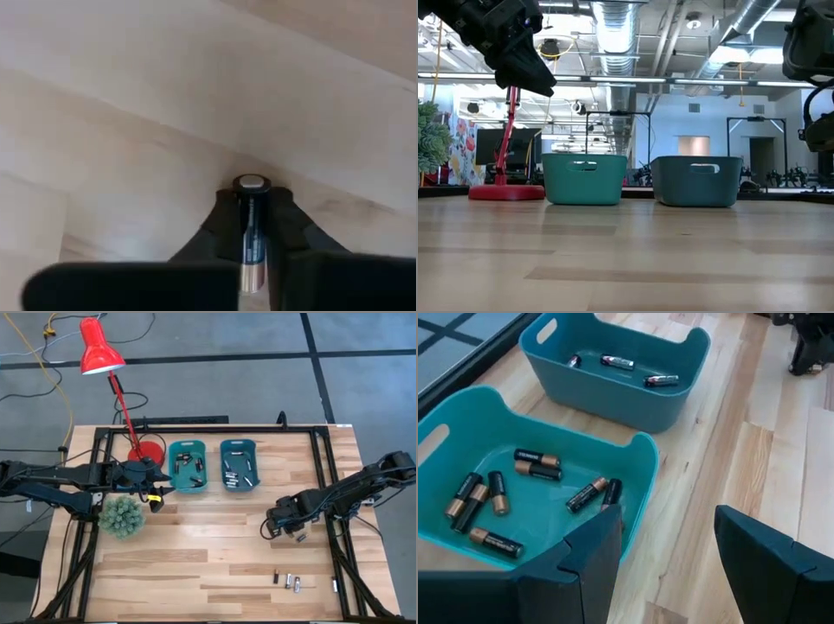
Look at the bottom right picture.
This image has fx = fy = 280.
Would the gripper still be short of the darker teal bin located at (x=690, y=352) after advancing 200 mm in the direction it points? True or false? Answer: True.
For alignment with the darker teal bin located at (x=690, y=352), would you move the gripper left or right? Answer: Right.
